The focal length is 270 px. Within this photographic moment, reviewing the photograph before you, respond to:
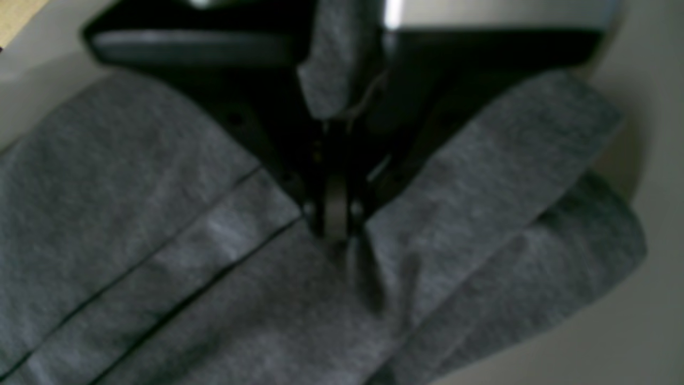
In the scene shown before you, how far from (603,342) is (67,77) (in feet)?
0.820

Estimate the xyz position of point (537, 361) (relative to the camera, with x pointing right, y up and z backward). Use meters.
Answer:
(0.076, -0.066, -0.111)

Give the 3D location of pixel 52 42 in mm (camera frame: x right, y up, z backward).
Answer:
(-131, 67, -124)

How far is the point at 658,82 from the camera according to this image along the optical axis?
0.123 m

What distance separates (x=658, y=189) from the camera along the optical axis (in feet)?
0.389

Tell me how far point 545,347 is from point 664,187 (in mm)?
87

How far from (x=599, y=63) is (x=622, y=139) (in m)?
0.034

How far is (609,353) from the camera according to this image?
4.40 inches

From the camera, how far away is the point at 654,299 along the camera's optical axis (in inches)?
4.48

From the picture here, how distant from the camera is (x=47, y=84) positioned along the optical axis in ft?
0.401

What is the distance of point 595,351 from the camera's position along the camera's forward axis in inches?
4.41

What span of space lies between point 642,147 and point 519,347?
0.100 m

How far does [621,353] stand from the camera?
4.39 inches

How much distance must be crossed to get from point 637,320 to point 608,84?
3.94 inches

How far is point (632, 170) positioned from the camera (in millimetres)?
120

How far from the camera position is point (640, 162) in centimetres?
12.0

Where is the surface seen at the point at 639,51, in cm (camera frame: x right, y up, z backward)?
(13.6, 6.4, -12.4)
